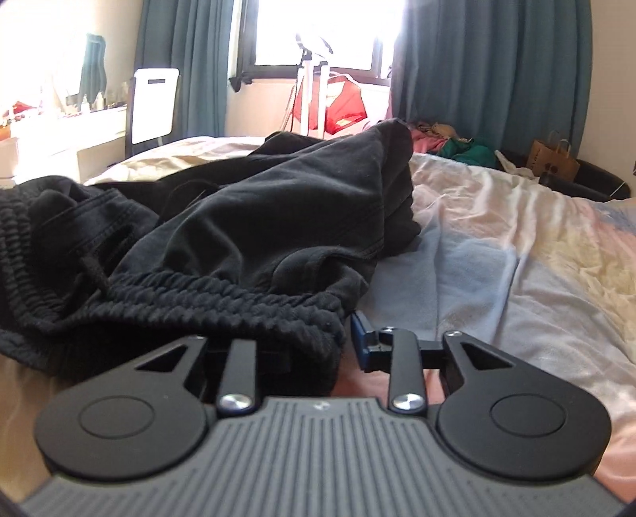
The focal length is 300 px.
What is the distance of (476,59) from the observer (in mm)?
1257

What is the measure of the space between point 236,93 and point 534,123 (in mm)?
1859

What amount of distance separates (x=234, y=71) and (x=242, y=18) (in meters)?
0.39

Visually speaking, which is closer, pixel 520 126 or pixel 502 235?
pixel 502 235

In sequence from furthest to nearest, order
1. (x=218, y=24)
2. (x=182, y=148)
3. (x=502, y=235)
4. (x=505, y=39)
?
(x=218, y=24) → (x=505, y=39) → (x=182, y=148) → (x=502, y=235)

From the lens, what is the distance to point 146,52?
142.0 cm

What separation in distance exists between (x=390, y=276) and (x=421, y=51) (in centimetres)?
149.0

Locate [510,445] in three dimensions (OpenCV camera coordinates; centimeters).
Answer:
(3.5, 3.7, 3.8)

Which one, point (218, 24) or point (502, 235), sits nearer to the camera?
point (502, 235)

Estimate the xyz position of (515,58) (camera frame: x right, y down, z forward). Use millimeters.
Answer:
(1099, -1084, 1171)

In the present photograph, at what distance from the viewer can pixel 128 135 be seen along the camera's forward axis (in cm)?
105.9

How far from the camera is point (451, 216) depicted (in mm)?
427

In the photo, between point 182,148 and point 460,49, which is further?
point 460,49

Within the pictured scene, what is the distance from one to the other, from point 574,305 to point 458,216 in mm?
231

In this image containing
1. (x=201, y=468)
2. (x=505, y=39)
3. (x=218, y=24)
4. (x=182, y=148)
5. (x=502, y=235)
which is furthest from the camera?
(x=218, y=24)

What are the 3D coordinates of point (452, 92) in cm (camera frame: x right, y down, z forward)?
(71.6, -86.7, 137.9)

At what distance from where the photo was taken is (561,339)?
0.20 meters

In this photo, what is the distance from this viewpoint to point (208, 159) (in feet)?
1.73

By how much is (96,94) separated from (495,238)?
2.00 metres

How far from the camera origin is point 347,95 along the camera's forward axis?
4.097 ft

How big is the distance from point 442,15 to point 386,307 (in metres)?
1.72

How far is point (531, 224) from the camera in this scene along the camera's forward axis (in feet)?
1.46

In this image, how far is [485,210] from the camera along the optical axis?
0.46 meters
